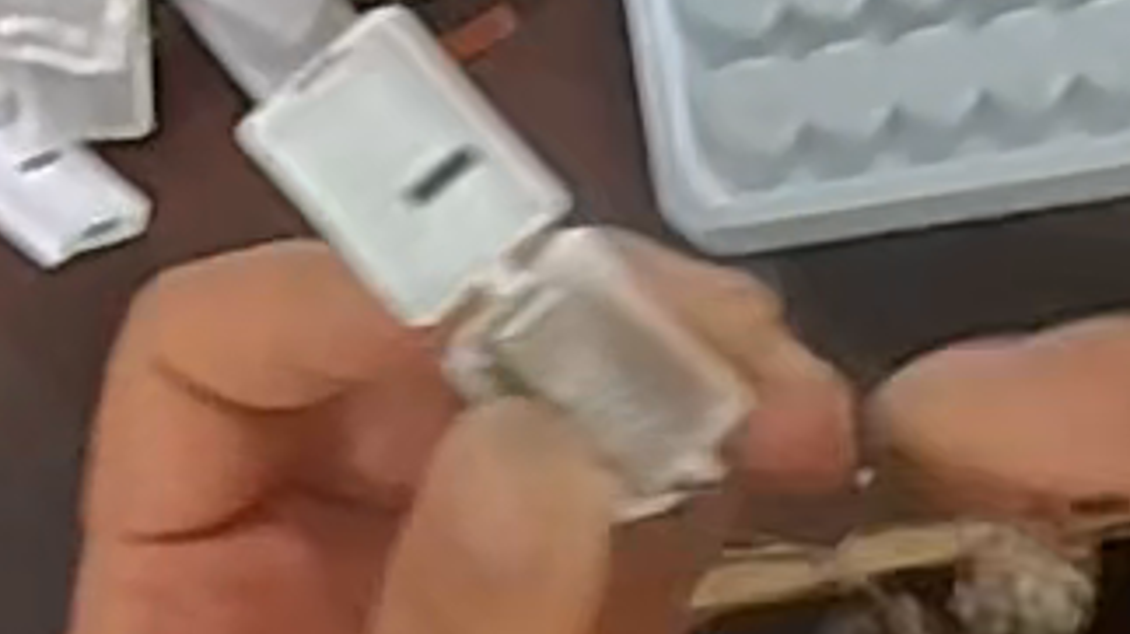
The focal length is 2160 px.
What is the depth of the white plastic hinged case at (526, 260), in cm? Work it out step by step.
Opposite edges: (307, 63), (694, 500)
Real size ≈ 5.9 cm
Size in the image = √((694 − 307)² + (500 − 63)²) = 584 px
Distance = focal length × real size ÷ size in the image = 2160 × 5.9 ÷ 584 = 21.8 cm
